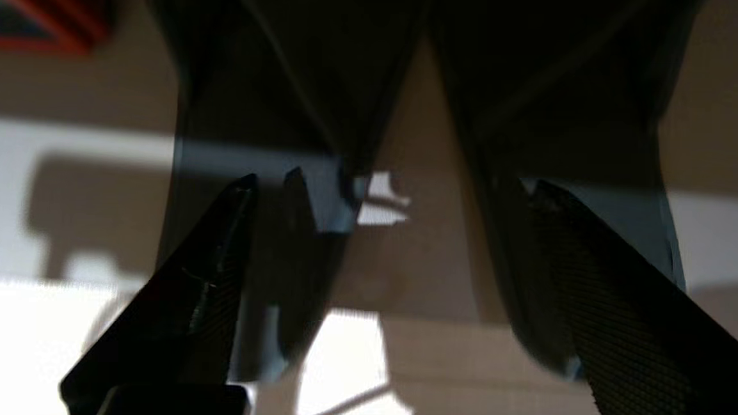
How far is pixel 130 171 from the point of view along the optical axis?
0.616 feet

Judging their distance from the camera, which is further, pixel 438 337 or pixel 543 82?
pixel 438 337

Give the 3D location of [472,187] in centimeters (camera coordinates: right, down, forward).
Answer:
(4.8, -1.0, 19.3)

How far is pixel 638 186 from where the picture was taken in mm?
192

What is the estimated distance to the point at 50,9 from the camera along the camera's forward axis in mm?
168

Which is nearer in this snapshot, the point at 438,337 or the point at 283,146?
the point at 283,146

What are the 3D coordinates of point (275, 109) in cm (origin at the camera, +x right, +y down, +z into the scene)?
(-4.3, -4.5, 18.7)

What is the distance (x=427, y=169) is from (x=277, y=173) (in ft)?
0.224

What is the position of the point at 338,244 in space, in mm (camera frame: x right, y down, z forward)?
(-14, 16, 188)

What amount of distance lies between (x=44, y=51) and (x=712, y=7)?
321 millimetres

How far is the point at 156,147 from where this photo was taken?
18.9cm

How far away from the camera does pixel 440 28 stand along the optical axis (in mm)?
192

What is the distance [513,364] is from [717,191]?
147 mm

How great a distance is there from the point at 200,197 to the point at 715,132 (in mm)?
247

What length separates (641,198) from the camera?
192 millimetres

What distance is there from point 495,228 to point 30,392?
0.291 meters

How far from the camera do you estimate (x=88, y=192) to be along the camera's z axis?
18.7cm

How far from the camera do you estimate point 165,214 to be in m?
0.185

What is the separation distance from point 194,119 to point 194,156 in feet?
0.057

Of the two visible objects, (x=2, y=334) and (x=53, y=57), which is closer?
(x=53, y=57)

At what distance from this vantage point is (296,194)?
0.600 ft
